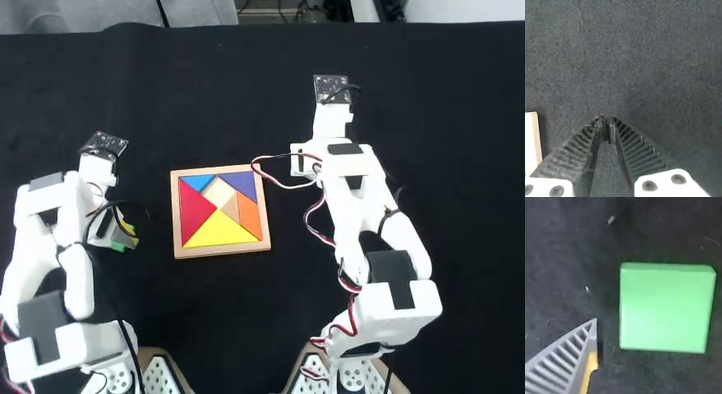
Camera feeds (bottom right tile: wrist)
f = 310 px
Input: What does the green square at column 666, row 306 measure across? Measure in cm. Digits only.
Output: 3.6
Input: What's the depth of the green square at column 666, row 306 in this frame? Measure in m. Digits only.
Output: 0.121
